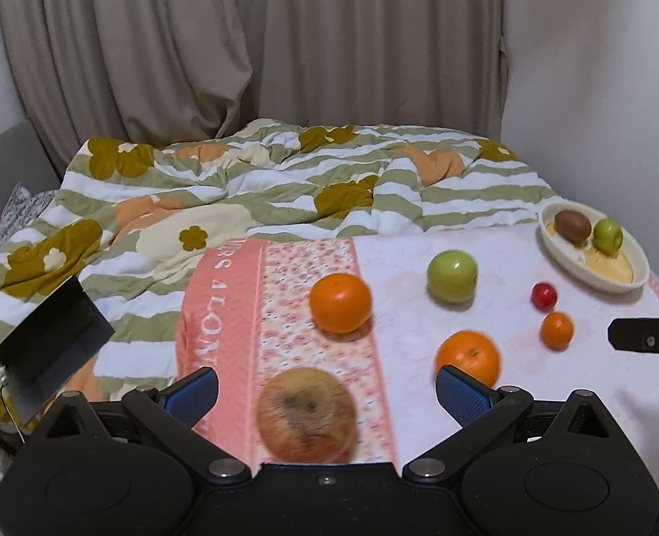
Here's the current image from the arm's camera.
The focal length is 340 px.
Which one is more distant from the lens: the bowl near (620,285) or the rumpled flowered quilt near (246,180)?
rumpled flowered quilt

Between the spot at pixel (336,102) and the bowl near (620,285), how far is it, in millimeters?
1349

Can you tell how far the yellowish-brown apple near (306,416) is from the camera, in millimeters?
202

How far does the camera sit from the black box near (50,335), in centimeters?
54.6

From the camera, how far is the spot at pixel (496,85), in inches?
48.2

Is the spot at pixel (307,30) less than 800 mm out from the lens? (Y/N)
N

